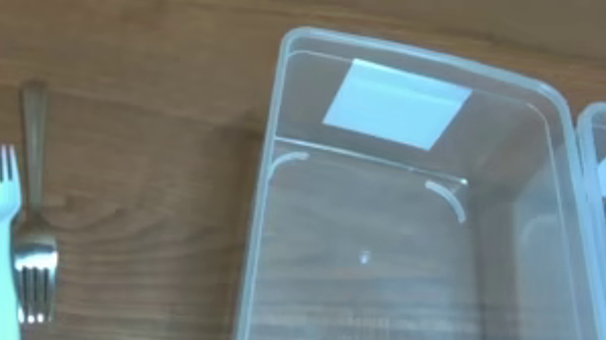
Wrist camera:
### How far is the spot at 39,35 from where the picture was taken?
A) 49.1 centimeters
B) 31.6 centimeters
A

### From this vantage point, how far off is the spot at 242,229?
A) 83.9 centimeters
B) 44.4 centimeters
B

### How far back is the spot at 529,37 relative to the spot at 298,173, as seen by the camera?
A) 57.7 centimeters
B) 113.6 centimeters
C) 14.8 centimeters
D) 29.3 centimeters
C

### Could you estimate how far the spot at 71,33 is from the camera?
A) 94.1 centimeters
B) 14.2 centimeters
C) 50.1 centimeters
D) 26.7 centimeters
C

